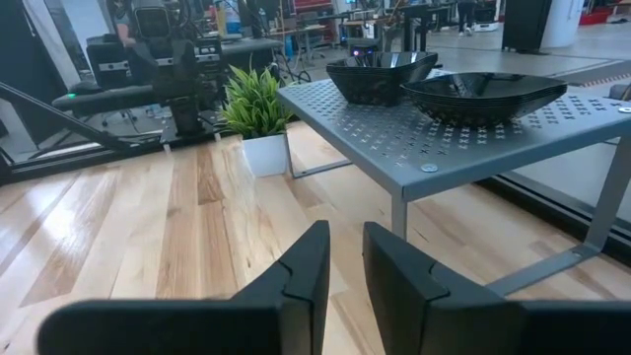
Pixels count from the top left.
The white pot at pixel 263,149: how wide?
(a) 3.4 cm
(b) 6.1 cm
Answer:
(b)
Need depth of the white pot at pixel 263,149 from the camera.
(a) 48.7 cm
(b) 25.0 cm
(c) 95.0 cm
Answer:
(a)
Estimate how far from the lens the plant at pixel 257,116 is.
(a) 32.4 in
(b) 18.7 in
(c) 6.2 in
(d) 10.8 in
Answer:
(b)
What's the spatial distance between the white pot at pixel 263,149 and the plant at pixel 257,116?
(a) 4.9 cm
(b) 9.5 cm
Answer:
(a)
